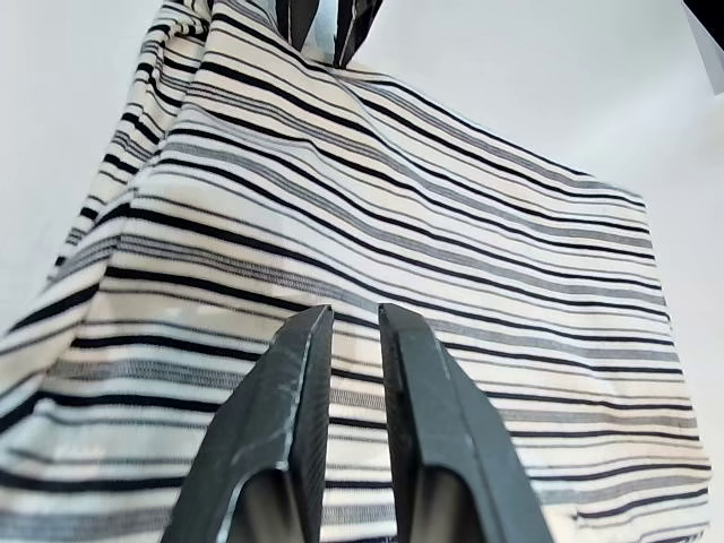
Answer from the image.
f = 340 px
- Which one is closer up, the spot at pixel 291,182 or the spot at pixel 205,282?
- The nearer to the camera, of the spot at pixel 291,182 and the spot at pixel 205,282, is the spot at pixel 205,282.
- Please tell me whether the spot at pixel 149,240 or the spot at pixel 388,183 is farther from the camera.
- For the spot at pixel 149,240 versus the spot at pixel 388,183, the deeper object is the spot at pixel 388,183.
- Of the spot at pixel 390,181 and the spot at pixel 97,93, which is a longer way from the camera?
- Out of the spot at pixel 390,181 and the spot at pixel 97,93, the one further from the camera is the spot at pixel 390,181.
